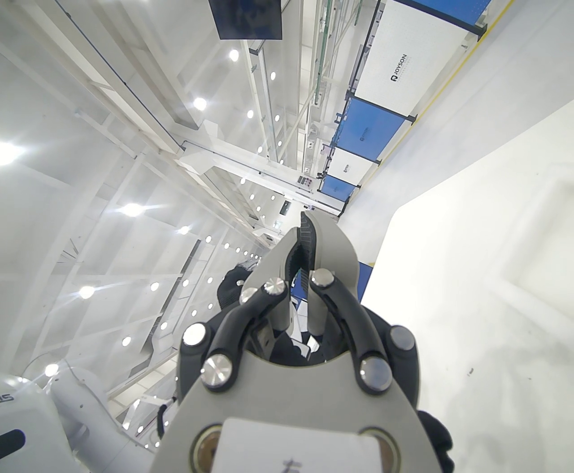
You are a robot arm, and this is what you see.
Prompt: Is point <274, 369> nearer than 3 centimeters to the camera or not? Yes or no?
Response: no

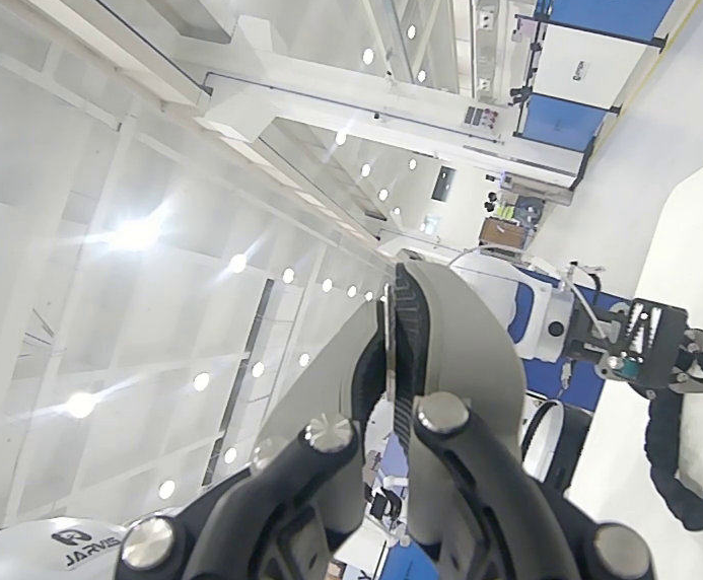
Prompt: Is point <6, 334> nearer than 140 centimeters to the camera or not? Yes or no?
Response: no

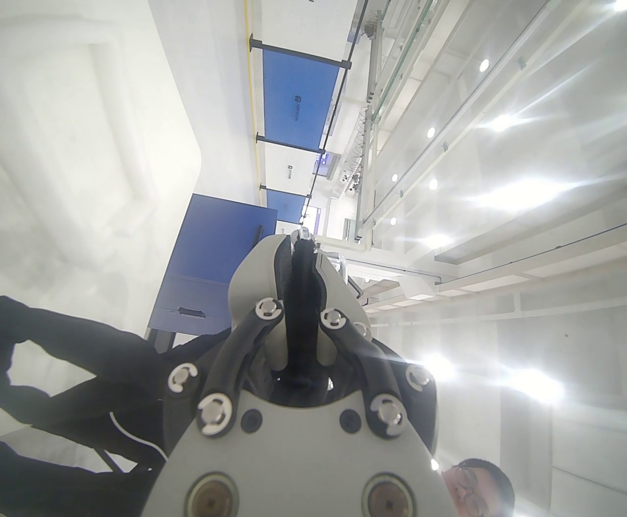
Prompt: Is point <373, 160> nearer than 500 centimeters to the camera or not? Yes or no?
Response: no

